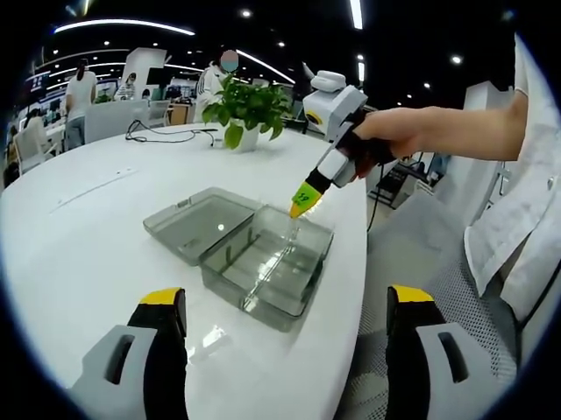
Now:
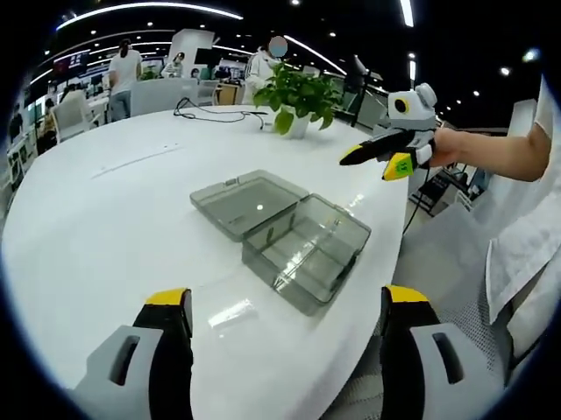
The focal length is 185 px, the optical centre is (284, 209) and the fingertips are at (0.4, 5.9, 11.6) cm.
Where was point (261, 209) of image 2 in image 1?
[222, 229]
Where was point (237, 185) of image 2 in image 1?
[189, 205]
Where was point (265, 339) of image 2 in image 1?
[243, 364]
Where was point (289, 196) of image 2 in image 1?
[244, 210]
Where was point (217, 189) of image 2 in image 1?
[170, 212]
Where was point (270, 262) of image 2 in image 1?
[232, 283]
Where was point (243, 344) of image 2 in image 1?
[222, 373]
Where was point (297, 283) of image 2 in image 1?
[265, 301]
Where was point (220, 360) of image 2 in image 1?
[203, 392]
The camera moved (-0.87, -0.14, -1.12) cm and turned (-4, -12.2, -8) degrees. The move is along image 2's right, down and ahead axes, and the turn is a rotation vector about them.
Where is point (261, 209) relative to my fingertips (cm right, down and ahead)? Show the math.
Same point in image 1: (222, 229)
Lens distortion: small
Corrected for the turn = (222, 229) rotated by (4, 12.2, 8) degrees = (262, 210)
Disparity in x = 262 - 261 = 1 px, too small to triangulate
Depth ≈ 27.0 cm
Right of the camera = (x - centre x) * depth / focal length = (261 - 284) * 27.0 / 185 = -3.4 cm
Down from the camera = (y - centre y) * depth / focal length = (209 - 209) * 27.0 / 185 = 0.0 cm
Offset = (right, down, depth) - fingertips = (-3.4, 0.0, 27.0) - (0.4, 5.9, 11.6) = (-3.8, -5.9, 15.4) cm
If I closed now, would that point be between the fingertips? no
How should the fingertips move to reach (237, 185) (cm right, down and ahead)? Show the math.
Same point in image 1: (189, 205)
Lens distortion: small
Corrected for the turn = (189, 205) rotated by (4, 12.2, 8) degrees = (236, 183)
Disparity in y = 183 - 185 = -2 px, too small to triangulate
Depth ≈ 30.6 cm
Right of the camera ≈ -8.0 cm
Down from the camera ≈ -4.1 cm
Offset = (right, down, depth) - fingertips = (-8.0, -4.1, 30.6) - (0.4, 5.9, 11.6) = (-8.4, -10.0, 19.0) cm
If I closed now, would that point be between the fingertips? no
